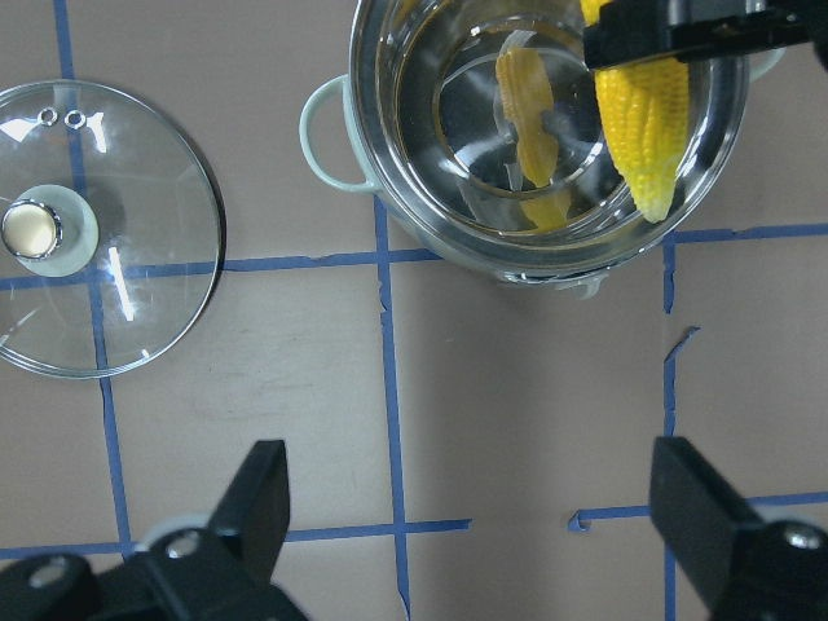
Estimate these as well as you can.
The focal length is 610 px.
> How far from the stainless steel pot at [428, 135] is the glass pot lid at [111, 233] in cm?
Best guess: 27.1 cm.
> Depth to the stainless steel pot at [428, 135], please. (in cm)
That's 45.0 cm.
